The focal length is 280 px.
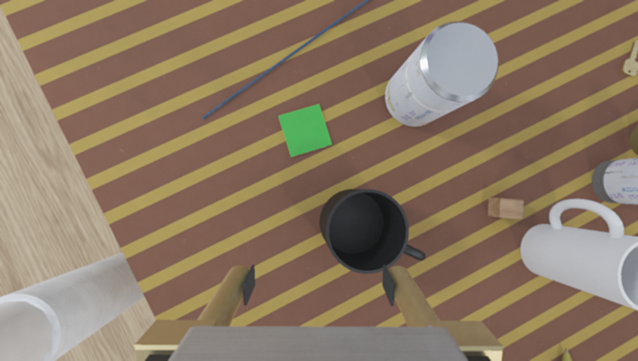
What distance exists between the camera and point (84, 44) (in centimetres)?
33.4

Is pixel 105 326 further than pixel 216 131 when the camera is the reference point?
Yes

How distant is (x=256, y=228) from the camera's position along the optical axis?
0.343 metres

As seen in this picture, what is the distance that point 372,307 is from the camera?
35.1 centimetres

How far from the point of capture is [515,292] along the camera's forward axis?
1.201ft

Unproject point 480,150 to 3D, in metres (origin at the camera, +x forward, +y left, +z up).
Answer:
(0.368, -0.209, 0.038)

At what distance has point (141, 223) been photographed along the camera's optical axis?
0.333 metres

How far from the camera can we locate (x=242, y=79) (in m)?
0.347

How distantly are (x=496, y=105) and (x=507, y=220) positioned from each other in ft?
0.493

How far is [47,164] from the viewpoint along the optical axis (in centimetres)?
110.8

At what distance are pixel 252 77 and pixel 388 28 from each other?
18.3cm

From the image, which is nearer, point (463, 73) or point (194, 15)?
point (463, 73)

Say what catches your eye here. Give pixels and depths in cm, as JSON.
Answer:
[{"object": "block", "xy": [505, 207], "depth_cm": 34.4}, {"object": "can", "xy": [442, 74], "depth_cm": 25.1}, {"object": "tile", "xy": [305, 130], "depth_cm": 34.8}, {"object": "mug", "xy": [366, 230], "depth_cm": 34.9}, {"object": "key", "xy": [630, 63], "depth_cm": 38.4}]

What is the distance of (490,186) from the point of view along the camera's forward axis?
0.368m

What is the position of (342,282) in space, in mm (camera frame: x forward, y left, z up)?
(349, -29, -125)

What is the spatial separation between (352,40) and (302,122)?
0.123 meters

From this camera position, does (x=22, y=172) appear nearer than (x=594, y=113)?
No

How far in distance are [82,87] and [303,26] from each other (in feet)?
0.889
